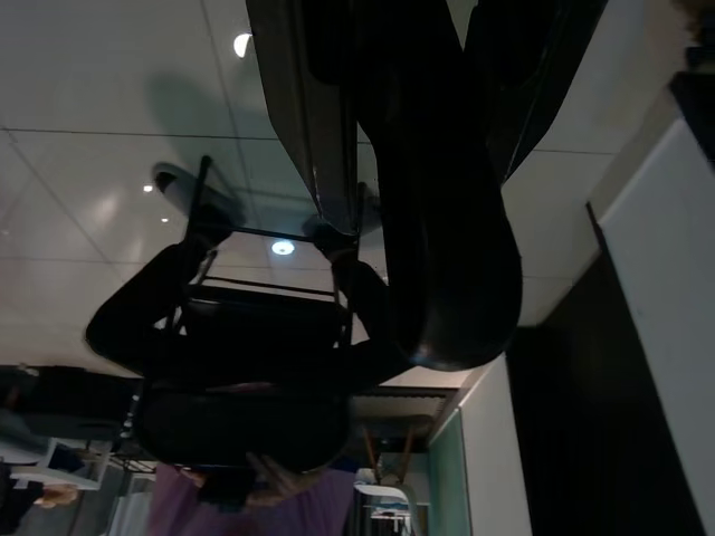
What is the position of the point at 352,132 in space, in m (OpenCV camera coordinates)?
(-0.001, -0.024, 0.071)

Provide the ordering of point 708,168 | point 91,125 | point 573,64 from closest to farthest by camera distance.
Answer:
point 573,64 → point 708,168 → point 91,125

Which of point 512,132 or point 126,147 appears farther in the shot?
point 126,147

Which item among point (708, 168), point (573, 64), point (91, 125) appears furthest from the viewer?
point (91, 125)

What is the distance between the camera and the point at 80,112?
81.6 centimetres

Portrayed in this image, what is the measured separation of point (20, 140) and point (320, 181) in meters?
1.057

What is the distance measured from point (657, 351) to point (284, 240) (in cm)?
80.7

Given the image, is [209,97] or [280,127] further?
[209,97]

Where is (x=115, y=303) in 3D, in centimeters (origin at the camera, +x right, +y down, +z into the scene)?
(-44.0, 4.7, 80.2)

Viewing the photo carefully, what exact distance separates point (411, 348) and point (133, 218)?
3.686 ft

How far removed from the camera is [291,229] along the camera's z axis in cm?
106.6

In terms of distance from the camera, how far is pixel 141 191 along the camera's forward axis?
969mm

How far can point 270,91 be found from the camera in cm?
6.7

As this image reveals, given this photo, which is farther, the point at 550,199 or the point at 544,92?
the point at 550,199

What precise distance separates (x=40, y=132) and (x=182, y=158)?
26.8cm

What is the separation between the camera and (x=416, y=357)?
0.065 m

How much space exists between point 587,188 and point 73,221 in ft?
3.887

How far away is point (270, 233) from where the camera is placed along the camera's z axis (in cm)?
94.8

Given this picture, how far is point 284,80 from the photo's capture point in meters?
0.064

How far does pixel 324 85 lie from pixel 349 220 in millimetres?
32

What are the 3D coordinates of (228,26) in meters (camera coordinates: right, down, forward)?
(-0.200, -0.392, 0.681)

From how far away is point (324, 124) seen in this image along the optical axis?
0.069 metres

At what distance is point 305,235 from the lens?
1.031m
